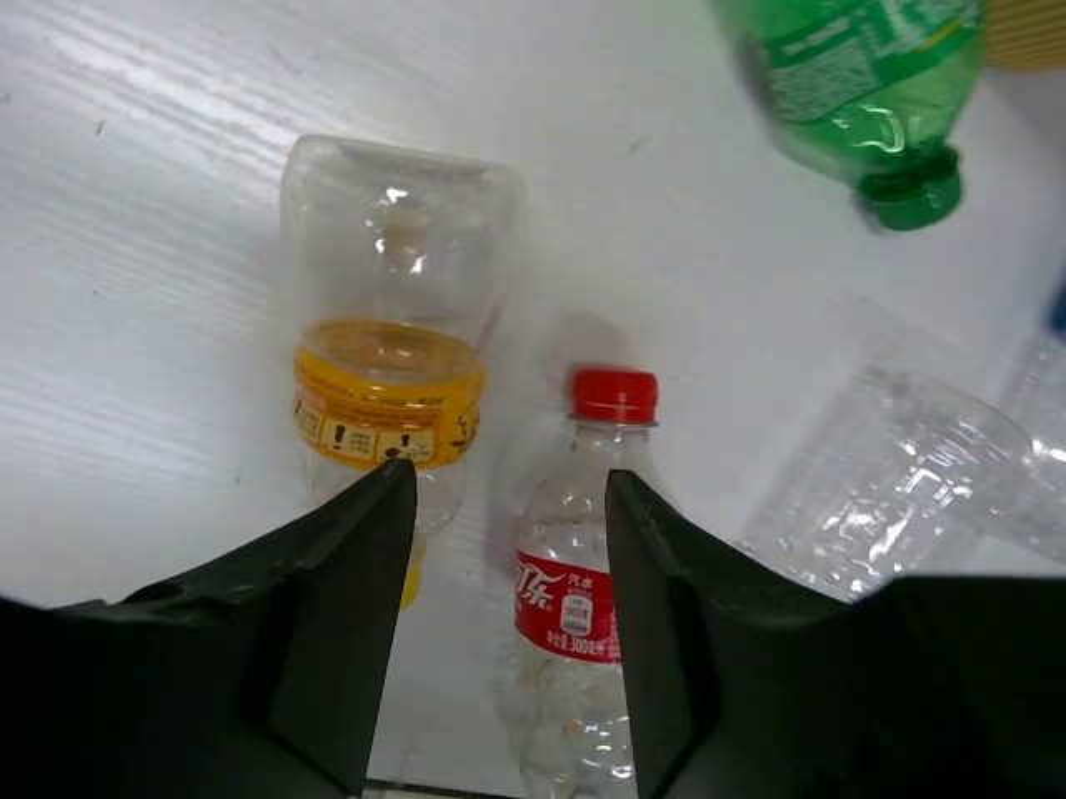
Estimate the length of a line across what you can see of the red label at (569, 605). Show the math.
True span: about 3.0 cm
Opposite edges: (559, 655), (578, 567)
Span in pixels = sqrt((578 - 559)^2 + (655 - 567)^2) = 90 px
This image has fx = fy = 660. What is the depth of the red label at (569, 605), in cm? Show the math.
Distance from the camera = focal length * true span / span in pixels = 660 * 3.0 / 90 = 22.0 cm
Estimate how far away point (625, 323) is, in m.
0.243
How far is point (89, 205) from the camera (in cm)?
19.0
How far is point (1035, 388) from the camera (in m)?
0.307
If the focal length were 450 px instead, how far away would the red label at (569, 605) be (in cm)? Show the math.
Distance from the camera = focal length * true span / span in pixels = 450 * 3.0 / 90 = 15.0 cm
